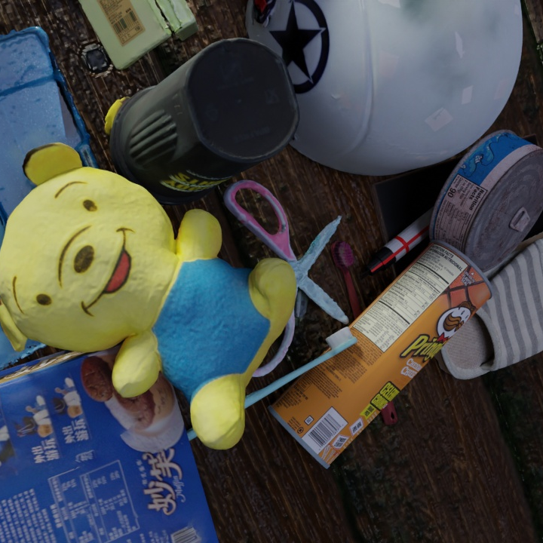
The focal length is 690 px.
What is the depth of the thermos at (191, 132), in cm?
48.9
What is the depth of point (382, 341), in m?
0.586
